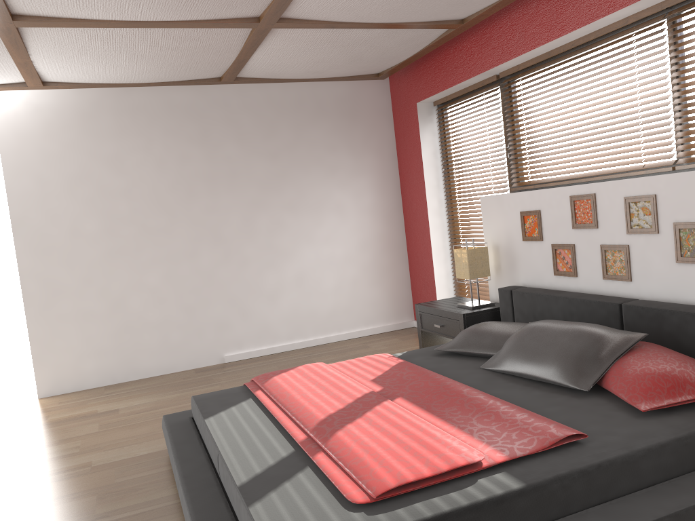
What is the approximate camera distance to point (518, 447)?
2.03m

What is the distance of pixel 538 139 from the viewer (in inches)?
167

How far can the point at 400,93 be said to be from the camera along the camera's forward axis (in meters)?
5.66

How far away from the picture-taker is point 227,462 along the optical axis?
2.25 metres

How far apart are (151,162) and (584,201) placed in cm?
345

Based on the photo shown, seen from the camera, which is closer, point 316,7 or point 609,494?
point 609,494

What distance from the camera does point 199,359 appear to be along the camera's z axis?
526 centimetres

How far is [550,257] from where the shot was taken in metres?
3.84

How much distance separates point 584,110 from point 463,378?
2.02 metres

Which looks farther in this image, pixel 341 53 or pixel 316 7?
pixel 341 53

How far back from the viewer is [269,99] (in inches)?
213

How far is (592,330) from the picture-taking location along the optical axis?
107 inches

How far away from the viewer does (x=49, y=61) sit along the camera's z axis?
3809 mm

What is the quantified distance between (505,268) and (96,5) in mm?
3023

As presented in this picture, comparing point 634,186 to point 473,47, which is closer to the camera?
point 634,186

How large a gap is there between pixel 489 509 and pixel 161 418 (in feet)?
8.94

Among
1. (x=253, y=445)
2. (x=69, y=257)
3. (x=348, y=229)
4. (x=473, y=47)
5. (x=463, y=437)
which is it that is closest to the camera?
(x=463, y=437)

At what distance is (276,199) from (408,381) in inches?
115

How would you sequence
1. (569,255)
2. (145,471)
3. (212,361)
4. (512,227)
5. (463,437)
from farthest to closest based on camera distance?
1. (212,361)
2. (512,227)
3. (569,255)
4. (145,471)
5. (463,437)

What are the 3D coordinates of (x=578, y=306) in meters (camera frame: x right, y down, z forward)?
(1.30, 0.26, 3.40)

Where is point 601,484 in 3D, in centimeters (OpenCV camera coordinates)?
(80, 71, 190)

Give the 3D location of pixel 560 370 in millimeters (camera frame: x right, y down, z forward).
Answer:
(937, 483, 2650)

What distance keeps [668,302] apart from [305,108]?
3.58m
